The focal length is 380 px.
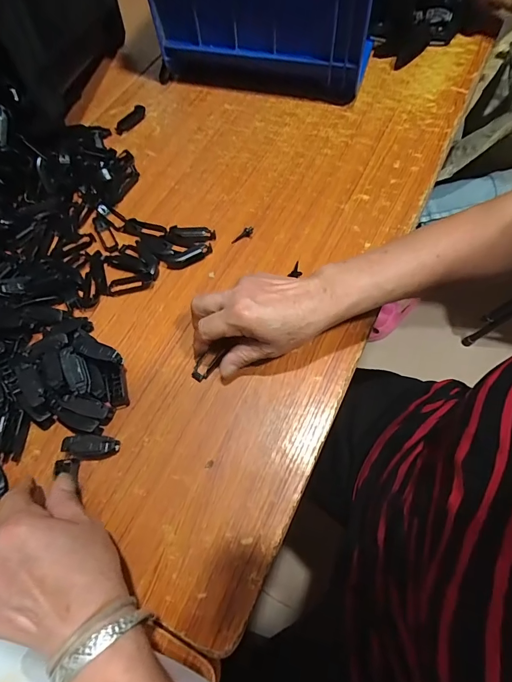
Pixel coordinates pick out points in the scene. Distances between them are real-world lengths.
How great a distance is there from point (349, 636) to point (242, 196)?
516mm

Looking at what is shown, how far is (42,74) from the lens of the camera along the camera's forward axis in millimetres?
455

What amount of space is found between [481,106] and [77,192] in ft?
2.481

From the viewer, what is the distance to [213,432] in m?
0.360

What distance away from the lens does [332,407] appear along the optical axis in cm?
36.6

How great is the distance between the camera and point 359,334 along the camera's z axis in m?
0.401

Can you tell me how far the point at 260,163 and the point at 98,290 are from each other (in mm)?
274

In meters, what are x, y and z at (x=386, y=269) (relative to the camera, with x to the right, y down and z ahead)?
(0.116, -0.063, 0.335)

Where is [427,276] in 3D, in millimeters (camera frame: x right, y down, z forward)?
(153, -58, 336)

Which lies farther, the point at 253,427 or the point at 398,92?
the point at 398,92

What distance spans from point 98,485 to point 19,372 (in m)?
0.135

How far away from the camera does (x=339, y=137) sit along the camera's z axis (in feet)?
1.716

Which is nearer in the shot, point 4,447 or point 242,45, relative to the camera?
point 4,447

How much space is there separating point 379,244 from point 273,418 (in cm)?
24.2

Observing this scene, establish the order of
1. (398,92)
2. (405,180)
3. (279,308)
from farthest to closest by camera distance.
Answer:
(398,92)
(405,180)
(279,308)

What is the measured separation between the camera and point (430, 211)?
0.672 meters

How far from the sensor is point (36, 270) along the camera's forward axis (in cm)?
43.6

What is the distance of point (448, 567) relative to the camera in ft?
0.761

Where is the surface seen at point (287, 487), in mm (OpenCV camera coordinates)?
(28, 131, 335)

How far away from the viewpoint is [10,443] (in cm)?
35.4

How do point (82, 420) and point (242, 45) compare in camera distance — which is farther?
point (242, 45)

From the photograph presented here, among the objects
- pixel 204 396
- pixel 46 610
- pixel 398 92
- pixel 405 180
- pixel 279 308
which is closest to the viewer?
pixel 46 610

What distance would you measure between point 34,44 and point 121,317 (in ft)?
1.110
